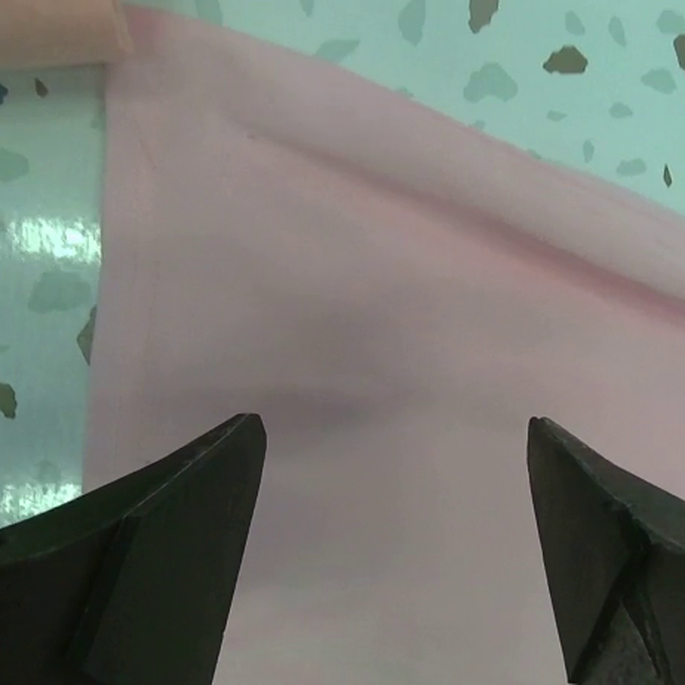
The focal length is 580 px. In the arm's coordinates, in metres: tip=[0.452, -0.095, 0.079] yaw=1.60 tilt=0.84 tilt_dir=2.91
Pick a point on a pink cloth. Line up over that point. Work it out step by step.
Pink cloth: pixel (335, 263)
Where the gripper would land: (351, 393)
Gap right in the picture ≈ -0.006 m
Gap up in the picture ≈ 0.047 m
Picture right, in the arm's axes = (cos(yaw), sin(yaw)) = (cos(1.60), sin(1.60)) = (-0.029, 1.000)
Picture up, in the arm's axes = (-sin(yaw), cos(yaw)) = (-1.000, -0.029)
Move = gap right * picture right + gap up * picture up = -0.006 * (-0.029, 1.000) + 0.047 * (-1.000, -0.029) = (-0.047, -0.007) m
Goal = tip + move = (0.452, -0.095) + (-0.047, -0.007) = (0.405, -0.102) m
Length of the move = sqrt((-0.047)^2 + (-0.007)^2) = 0.048 m
Lined up to begin with (within 0.02 m)? 0.048 >= 0.02, so no
